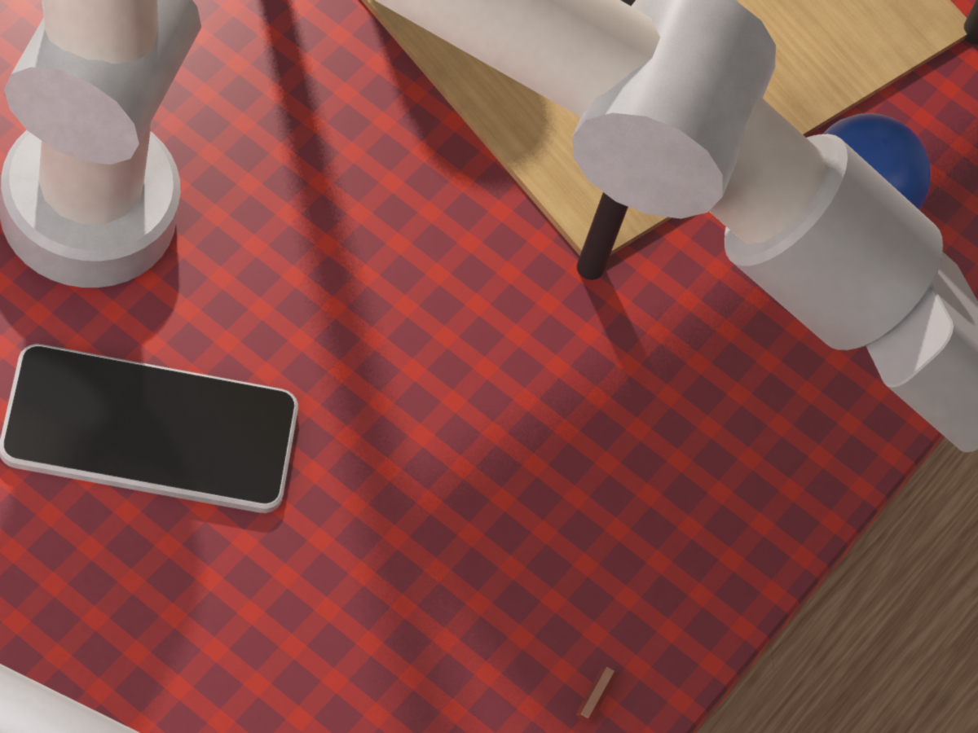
how much further is pixel column 277, row 68 than pixel column 771, row 129 from the cam
Give it in centimetres. -> 33
how much further is pixel column 618, row 210 than pixel column 46, row 732 from the cam
Give it in centimetres. -> 49
How far away from the viewer does pixel column 123, row 135 sit (centimetres)? -> 151
